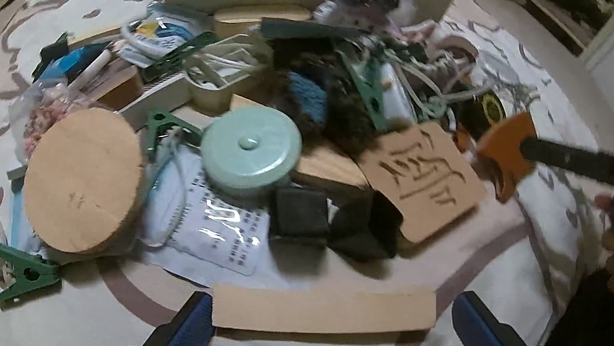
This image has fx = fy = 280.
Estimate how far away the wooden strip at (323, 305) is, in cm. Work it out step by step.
Physical size: about 1.8 cm
Opposite edges: (323, 333), (324, 288)
Size in the image = sqrt((324 - 323)^2 + (333 - 288)^2) = 45 px
Distance from the camera = focal length * physical size / size in the image = 280 * 1.8 / 45 = 11.2 cm
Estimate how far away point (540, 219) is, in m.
0.185
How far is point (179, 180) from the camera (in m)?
0.123
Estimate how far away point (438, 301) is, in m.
0.131
